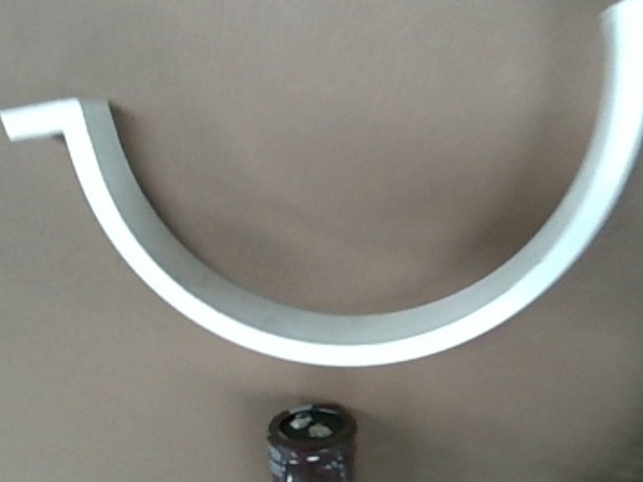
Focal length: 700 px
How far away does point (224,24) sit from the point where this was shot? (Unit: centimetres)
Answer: 21.2 centimetres
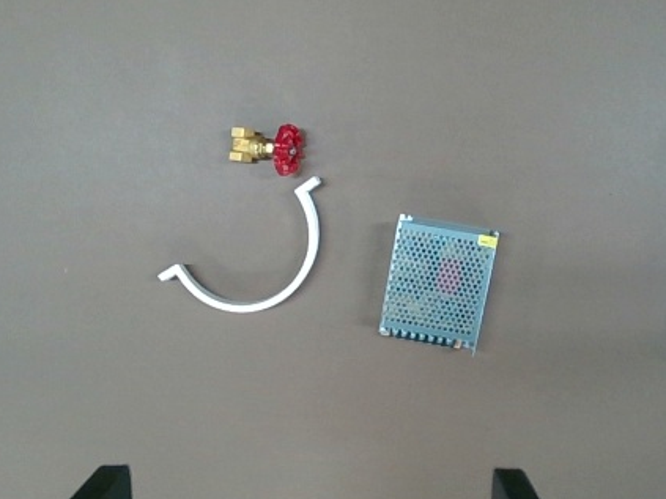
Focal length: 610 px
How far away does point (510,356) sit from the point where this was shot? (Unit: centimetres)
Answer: 64.8 centimetres
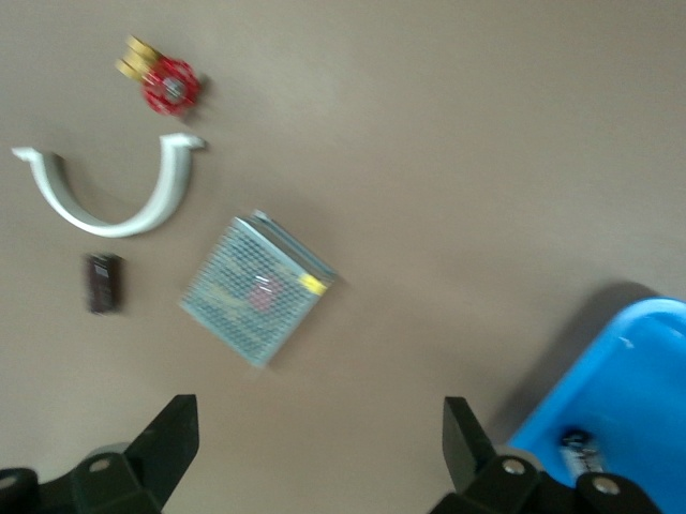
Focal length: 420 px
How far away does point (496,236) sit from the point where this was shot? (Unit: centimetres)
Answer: 37.0 centimetres
